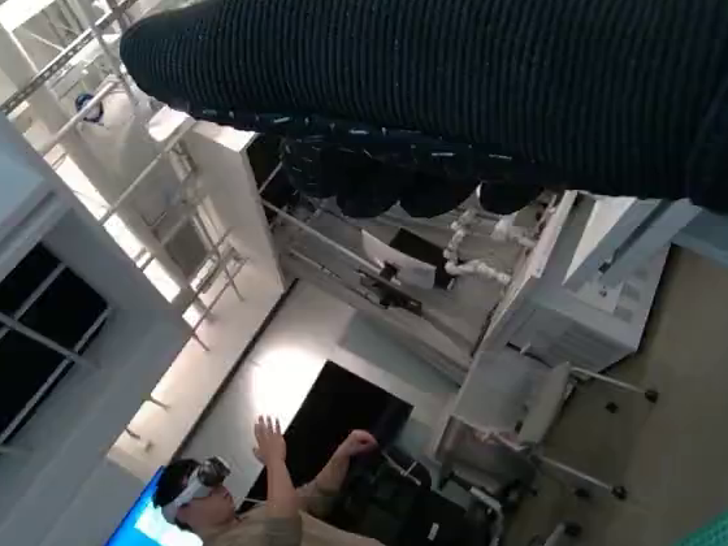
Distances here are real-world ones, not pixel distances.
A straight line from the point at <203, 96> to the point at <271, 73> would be fourteen millimetres long.
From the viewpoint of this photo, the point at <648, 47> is fifty-nine millimetres away.
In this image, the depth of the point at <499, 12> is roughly sixty-six millimetres.
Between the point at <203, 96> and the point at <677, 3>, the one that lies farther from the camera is the point at <203, 96>.
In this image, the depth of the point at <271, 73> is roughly seventy-nine millimetres.
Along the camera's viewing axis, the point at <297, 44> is seventy-six millimetres out.
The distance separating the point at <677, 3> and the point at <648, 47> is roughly five millimetres.
